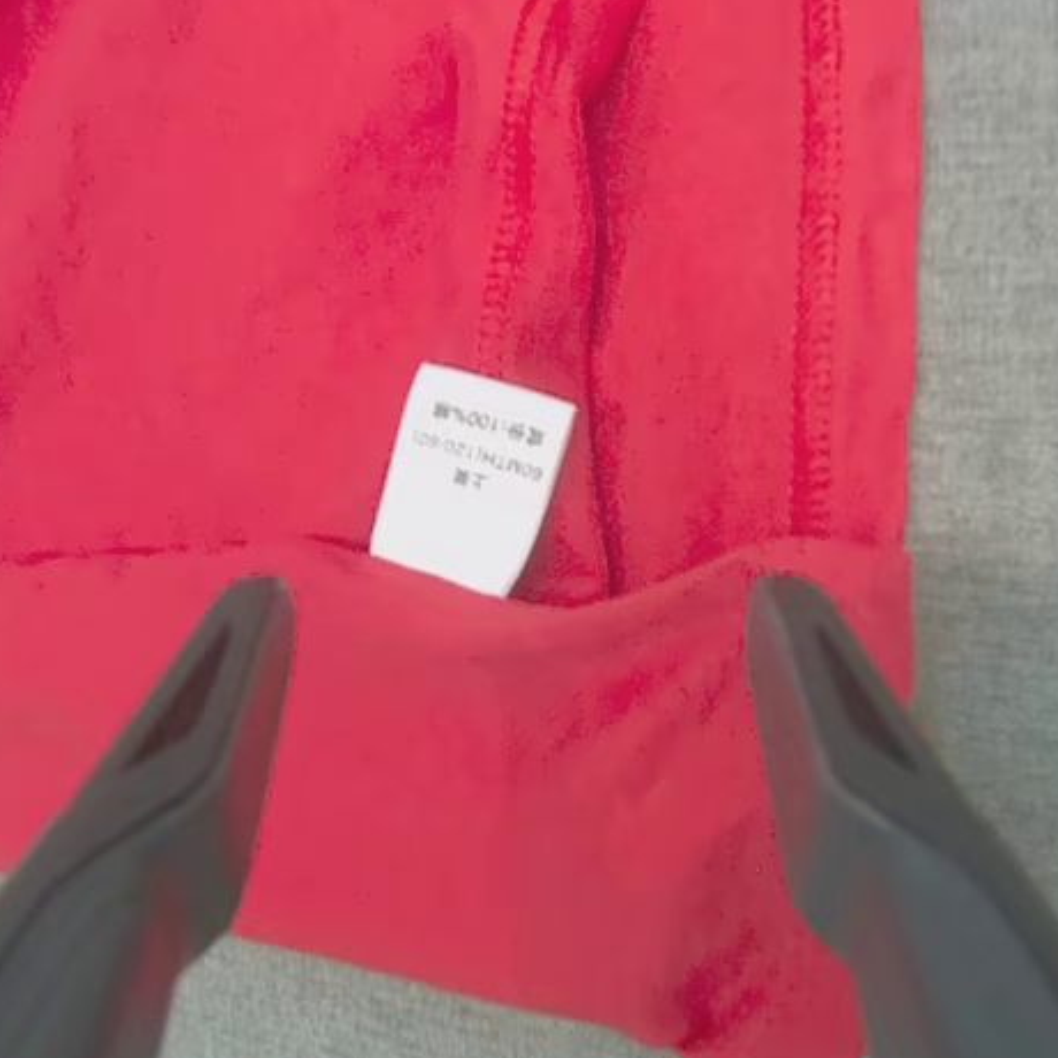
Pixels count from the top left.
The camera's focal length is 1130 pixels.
[request] Give me the width of the care label at (470, 479), please.
[reply] The care label at (470, 479) has a width of 2.6 cm.
[request] distance camera the care label at (470, 479)
[reply] The camera is separated from the care label at (470, 479) by 17.0 cm.
